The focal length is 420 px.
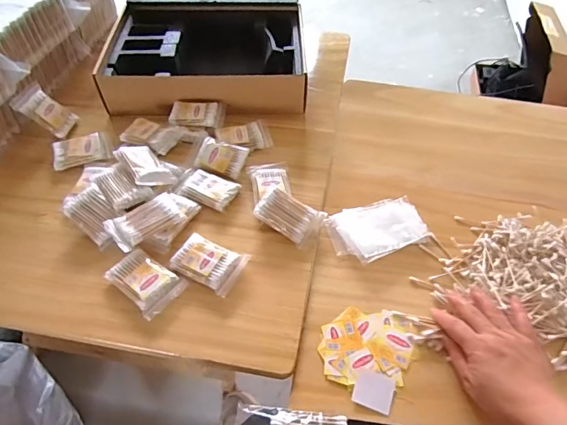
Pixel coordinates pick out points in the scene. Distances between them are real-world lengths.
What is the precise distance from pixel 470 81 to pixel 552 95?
40.9 centimetres

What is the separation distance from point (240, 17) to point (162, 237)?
699 millimetres

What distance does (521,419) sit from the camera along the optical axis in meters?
0.386

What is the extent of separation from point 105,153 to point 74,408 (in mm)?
580

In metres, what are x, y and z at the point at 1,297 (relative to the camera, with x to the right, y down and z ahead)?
(-0.357, 0.108, 0.536)

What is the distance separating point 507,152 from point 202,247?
1.845 feet

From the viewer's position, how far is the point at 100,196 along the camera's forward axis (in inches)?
23.66

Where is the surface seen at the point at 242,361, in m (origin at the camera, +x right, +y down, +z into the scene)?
(-0.046, 0.170, 0.480)

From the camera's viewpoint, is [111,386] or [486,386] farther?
[111,386]

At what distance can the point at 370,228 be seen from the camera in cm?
59.5

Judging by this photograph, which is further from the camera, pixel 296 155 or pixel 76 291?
pixel 296 155

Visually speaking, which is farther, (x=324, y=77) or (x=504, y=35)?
(x=504, y=35)

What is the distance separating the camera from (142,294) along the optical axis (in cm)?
51.6

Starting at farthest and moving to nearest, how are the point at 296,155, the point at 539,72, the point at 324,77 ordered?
the point at 539,72 > the point at 324,77 > the point at 296,155

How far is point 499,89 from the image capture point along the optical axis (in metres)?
1.627

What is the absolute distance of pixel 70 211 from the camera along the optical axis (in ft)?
1.910

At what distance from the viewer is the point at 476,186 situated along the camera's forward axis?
70.1 centimetres

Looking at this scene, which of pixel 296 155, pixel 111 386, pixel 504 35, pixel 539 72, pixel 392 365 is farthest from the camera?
pixel 504 35

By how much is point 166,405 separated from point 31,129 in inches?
25.28

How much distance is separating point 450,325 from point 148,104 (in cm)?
59.8

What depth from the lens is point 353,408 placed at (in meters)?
0.456

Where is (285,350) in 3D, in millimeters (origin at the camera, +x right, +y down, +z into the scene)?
(3, 162, 490)

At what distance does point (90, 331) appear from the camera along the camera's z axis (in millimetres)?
500
